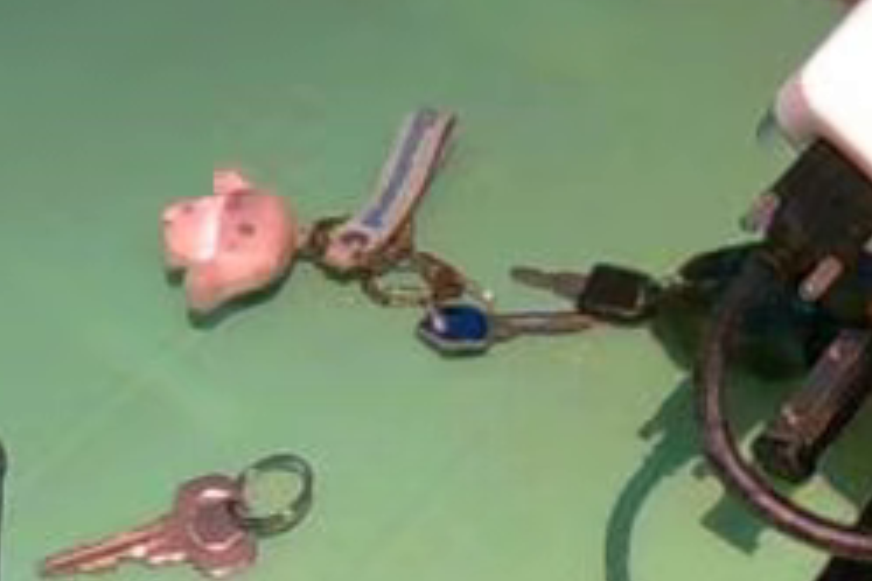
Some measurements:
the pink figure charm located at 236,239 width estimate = 37mm
